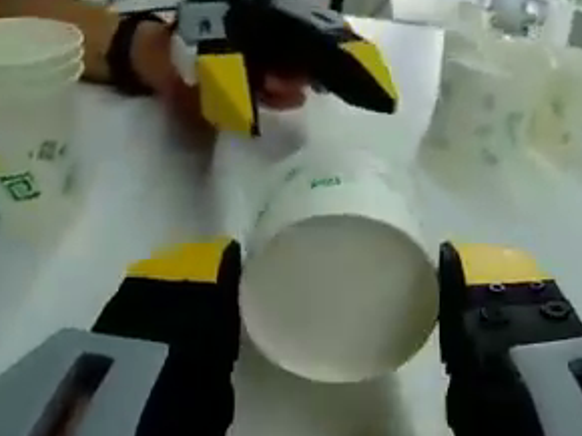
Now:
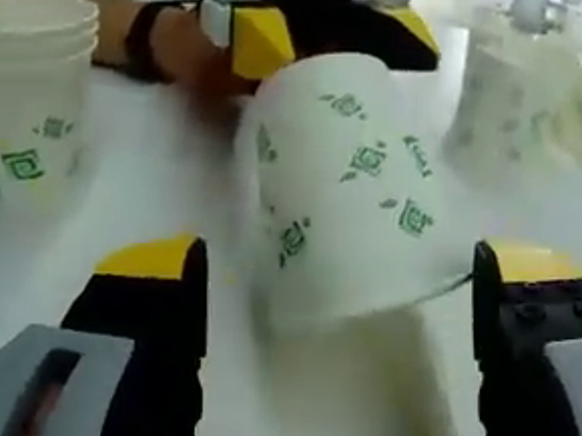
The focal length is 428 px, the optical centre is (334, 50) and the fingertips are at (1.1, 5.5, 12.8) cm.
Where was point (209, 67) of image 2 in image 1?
[182, 92]
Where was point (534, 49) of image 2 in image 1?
[507, 53]
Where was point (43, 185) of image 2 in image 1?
[39, 206]
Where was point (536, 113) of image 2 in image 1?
[511, 115]
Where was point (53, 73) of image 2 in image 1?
[44, 98]
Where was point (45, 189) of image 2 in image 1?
[41, 209]
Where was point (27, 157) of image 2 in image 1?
[23, 179]
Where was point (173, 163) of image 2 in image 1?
[159, 178]
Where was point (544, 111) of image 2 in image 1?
[519, 113]
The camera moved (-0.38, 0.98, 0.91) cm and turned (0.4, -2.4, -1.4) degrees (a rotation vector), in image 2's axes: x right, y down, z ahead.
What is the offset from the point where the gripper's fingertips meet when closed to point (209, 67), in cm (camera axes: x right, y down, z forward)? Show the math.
Same point in image 1: (182, 92)
Lens distortion: too large to triangulate
Estimated depth ≈ 31.1 cm
Right of the camera ≈ -9.4 cm
Down from the camera ≈ 1.3 cm
From the fingertips = (right, down, depth) - fingertips = (-9.4, 1.3, 31.1) - (1.1, 5.5, 12.8) = (-10.5, -4.2, 18.3) cm
Between the fingers? no
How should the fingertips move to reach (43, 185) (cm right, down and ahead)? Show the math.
Same point in image 1: (39, 206)
Lens distortion: too large to triangulate
Estimated depth ≈ 14.2 cm
Right of the camera ≈ -12.3 cm
Down from the camera ≈ 5.7 cm
From the fingertips = (right, down, depth) - fingertips = (-12.3, 5.7, 14.2) - (1.1, 5.5, 12.8) = (-13.4, 0.2, 1.4) cm
Between the fingers? no
